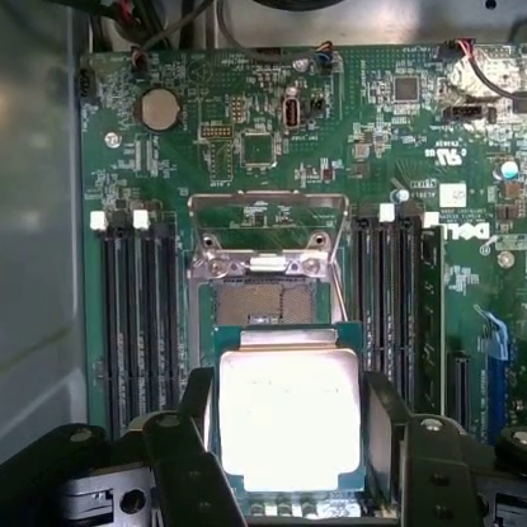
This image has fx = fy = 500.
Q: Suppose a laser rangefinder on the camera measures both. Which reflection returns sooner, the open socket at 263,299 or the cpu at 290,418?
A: the cpu
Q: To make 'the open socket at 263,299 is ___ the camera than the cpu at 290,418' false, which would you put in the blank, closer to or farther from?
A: closer to
